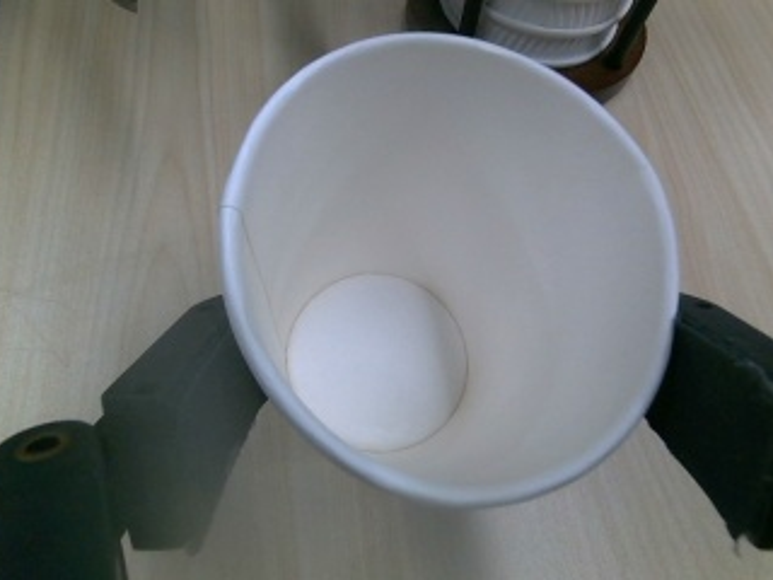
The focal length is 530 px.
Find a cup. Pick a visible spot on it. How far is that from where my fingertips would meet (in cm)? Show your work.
Where the fingertips would meet: at (439, 320), depth ≈ 11.2 cm
Cup: at (455, 269), depth ≈ 15.0 cm
Ahead = object depth - fingertip depth = 15.0 - 11.2 = 3.8 cm
Right of the fingertips ≈ 0.7 cm
Down from the fingertips ≈ -1.2 cm
Distance = sqrt(ahead^2 + right^2 + down^2) = sqrt(3.8^2 + 0.7^2 + (-1.2)^2) = 4.0 cm
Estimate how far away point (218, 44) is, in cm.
22.1
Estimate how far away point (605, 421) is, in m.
0.077
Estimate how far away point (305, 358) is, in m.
0.156
